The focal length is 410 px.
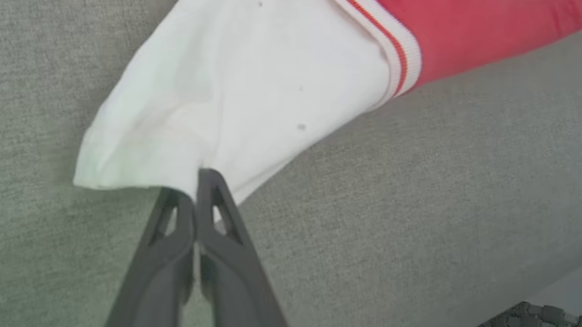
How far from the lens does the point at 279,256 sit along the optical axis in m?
0.161

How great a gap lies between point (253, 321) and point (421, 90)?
16.9 centimetres

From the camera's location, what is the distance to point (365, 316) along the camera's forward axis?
17.9cm

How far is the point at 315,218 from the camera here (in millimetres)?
171

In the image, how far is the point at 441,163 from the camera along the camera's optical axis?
0.679 feet

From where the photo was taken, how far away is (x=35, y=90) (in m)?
0.129

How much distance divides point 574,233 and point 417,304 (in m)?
0.111

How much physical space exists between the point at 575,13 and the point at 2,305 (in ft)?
0.957

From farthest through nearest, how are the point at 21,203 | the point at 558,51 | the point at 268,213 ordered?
the point at 558,51, the point at 268,213, the point at 21,203

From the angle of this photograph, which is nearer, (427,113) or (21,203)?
(21,203)

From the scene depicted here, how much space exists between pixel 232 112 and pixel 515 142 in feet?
0.549

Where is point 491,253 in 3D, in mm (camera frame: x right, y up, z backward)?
(89, -40, -217)

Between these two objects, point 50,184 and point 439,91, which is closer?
point 50,184

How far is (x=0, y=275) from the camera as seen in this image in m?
0.116

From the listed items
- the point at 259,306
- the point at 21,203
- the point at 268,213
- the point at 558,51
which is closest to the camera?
the point at 259,306

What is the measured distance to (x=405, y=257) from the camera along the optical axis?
19.2 centimetres

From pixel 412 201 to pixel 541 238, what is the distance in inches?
3.23

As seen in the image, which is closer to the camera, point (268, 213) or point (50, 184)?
point (50, 184)

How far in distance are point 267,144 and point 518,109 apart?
165 millimetres

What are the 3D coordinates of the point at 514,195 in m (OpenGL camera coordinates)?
(0.105, -0.014, -0.228)

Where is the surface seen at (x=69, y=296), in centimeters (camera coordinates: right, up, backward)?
(-6.9, -4.3, -12.5)

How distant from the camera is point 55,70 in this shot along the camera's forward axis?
0.134 meters

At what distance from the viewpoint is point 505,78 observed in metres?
0.238
